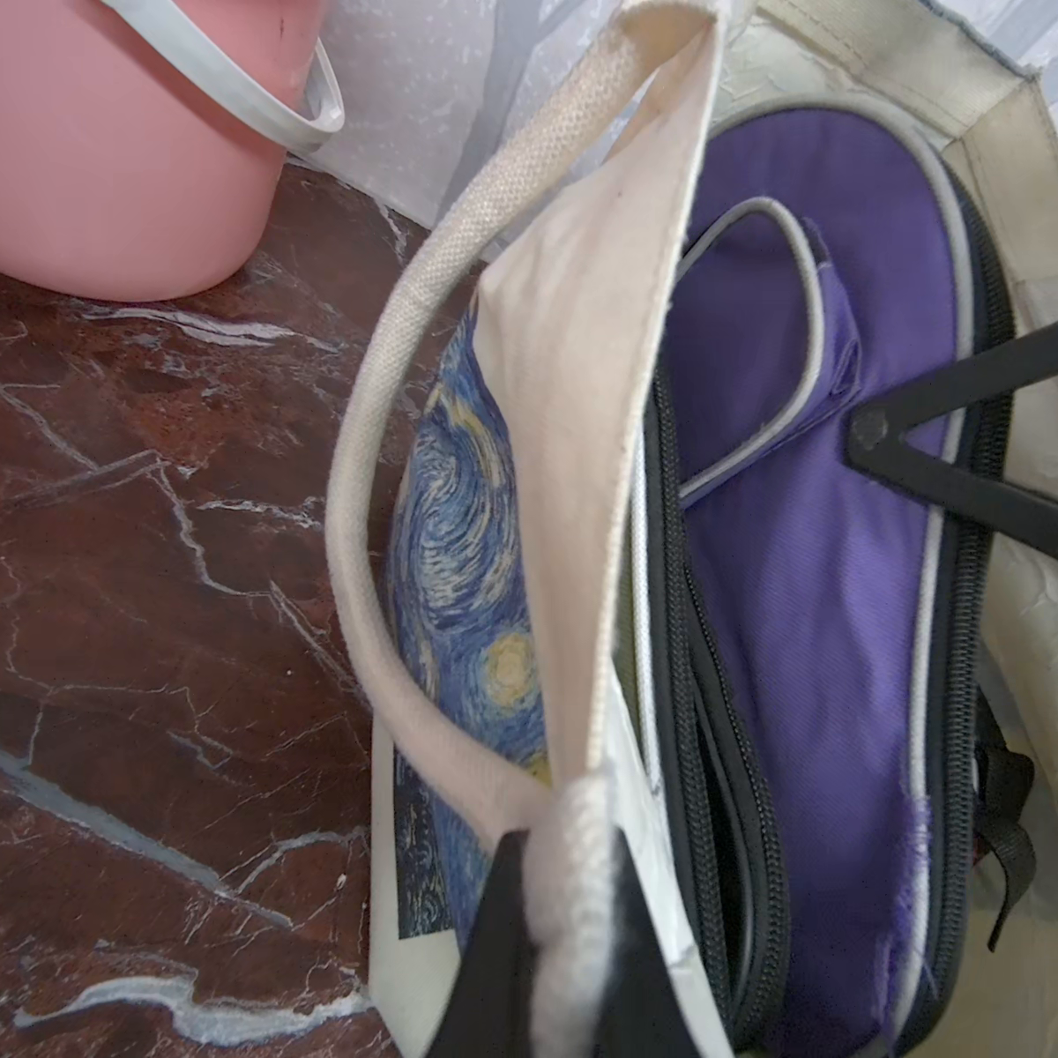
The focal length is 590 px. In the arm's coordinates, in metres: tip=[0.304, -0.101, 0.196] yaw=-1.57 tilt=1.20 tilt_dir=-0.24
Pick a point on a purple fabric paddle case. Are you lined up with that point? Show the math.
Purple fabric paddle case: at (800, 597)
Where the gripper would land, going straight down: (295, 949)
Gap right in the image ≈ 0.081 m
Gap up in the image ≈ 0.072 m
Image right, in the arm's axes = (cos(yaw), sin(yaw)) = (cos(-1.57), sin(-1.57)) = (0.001, -1.000)
Image up, in the arm's axes = (-sin(yaw), cos(yaw)) = (1.000, 0.001)
Move = gap right · image right + gap up · image up = 0.081 · (0.001, -1.000) + 0.072 · (1.000, 0.001) = (0.072, -0.081) m
New position = tip + move = (0.304, -0.101) + (0.072, -0.081) = (0.376, -0.182) m
Distance to move = √(0.072² + (-0.081)²) = 0.108 m
Lined up (within 0.02 m)? 0.108 ≥ 0.02, so no
